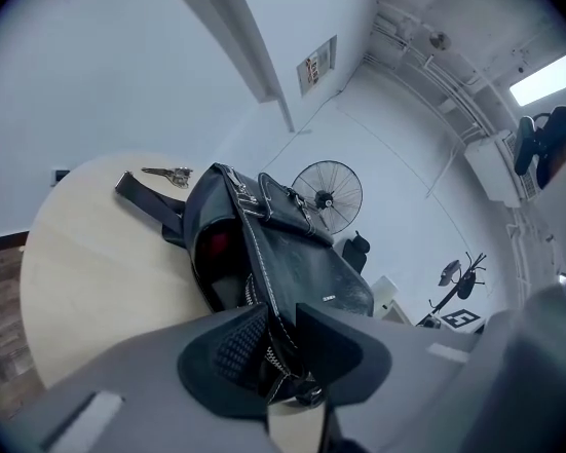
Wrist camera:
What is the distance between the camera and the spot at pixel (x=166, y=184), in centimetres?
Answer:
31.7 cm
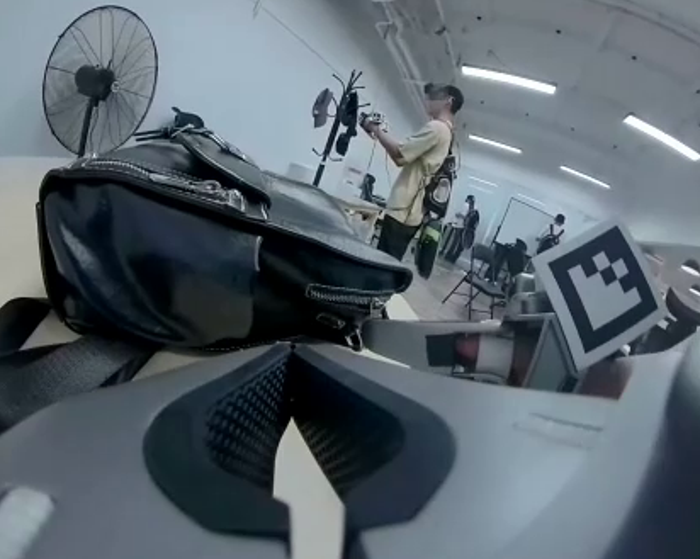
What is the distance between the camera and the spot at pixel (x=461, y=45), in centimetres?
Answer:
248.7 cm
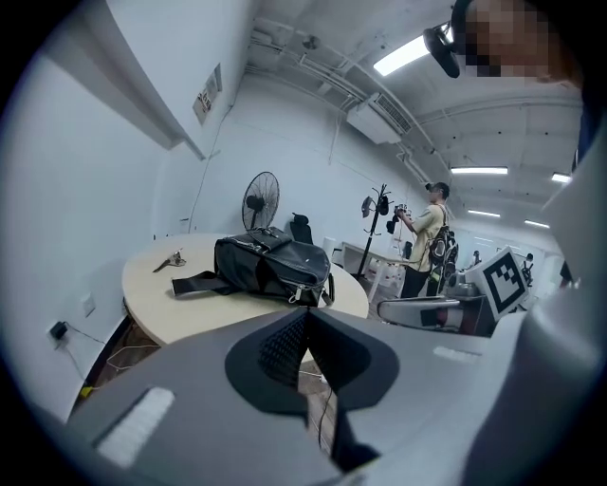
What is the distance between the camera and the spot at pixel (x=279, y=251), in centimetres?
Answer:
39.6 cm
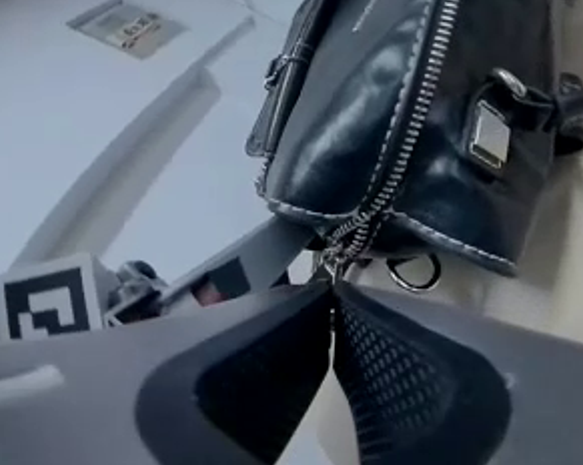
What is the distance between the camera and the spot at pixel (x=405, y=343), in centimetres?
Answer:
7.7 cm
